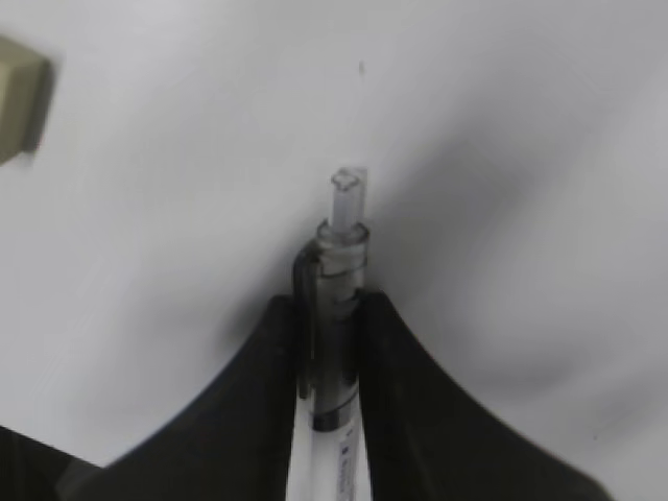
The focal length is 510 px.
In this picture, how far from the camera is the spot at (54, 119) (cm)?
Roughly 9.1 cm.
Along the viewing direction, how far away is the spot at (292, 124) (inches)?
Roughly 3.5 in.
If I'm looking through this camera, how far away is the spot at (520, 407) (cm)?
Roughly 12.2 cm.
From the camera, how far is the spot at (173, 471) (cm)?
Roughly 6.0 cm.
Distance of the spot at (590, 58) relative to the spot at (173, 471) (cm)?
Roughly 8.5 cm.
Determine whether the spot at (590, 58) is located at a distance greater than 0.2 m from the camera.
Nope.
